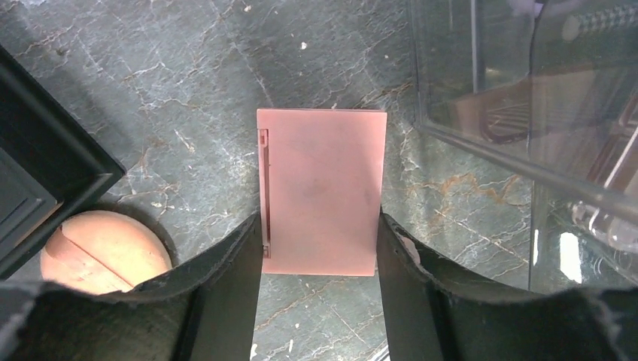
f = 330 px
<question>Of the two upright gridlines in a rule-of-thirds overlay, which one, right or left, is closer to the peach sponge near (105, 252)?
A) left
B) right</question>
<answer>A</answer>
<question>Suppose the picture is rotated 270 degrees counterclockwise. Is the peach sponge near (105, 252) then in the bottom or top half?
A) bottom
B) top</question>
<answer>B</answer>
